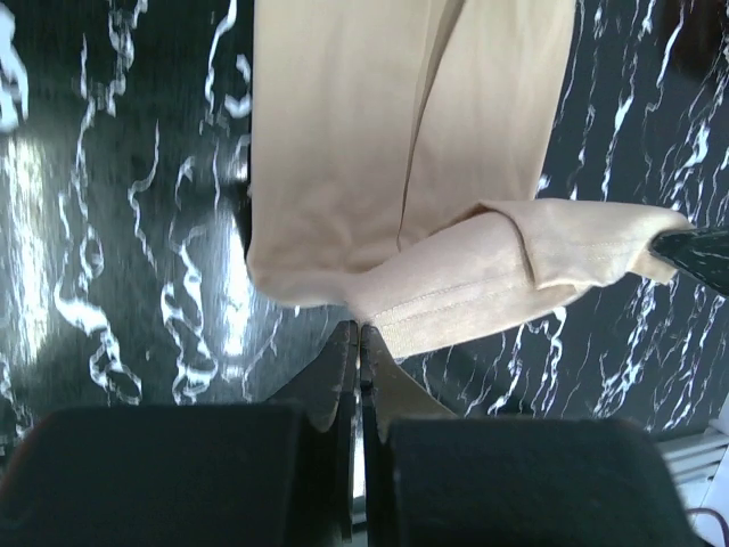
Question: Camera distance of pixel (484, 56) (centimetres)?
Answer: 30.7 cm.

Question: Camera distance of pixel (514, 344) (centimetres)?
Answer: 41.3 cm.

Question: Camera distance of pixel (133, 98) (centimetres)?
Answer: 23.3 cm.

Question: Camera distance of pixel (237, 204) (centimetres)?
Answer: 27.2 cm.

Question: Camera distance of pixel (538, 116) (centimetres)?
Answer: 34.1 cm.

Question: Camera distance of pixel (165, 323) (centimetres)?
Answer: 27.6 cm.

